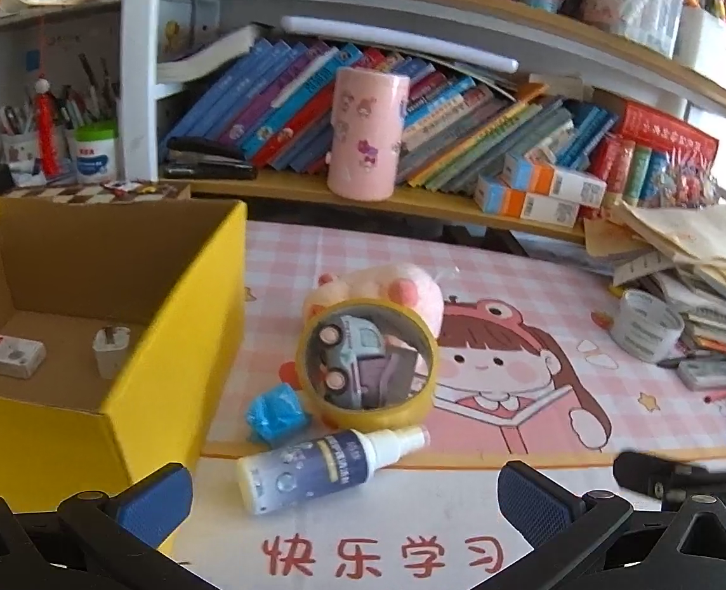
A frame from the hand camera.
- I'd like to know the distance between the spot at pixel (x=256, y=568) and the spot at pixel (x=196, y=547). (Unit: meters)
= 0.035
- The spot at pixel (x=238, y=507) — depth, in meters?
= 0.243
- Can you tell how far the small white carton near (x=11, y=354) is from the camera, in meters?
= 0.293
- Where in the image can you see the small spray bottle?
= (x=329, y=464)
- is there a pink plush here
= yes
